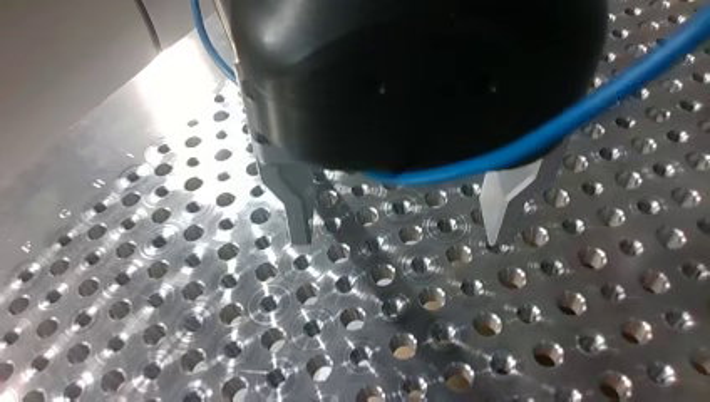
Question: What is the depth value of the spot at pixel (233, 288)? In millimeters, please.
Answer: Approximately 192 mm.

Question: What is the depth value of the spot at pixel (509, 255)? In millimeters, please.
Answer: Approximately 182 mm.

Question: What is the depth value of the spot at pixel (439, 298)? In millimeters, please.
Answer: Approximately 178 mm.

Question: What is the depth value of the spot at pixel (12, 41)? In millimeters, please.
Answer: Approximately 344 mm.

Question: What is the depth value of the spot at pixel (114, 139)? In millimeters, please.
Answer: Approximately 257 mm.

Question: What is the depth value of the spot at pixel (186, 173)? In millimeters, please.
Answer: Approximately 234 mm.

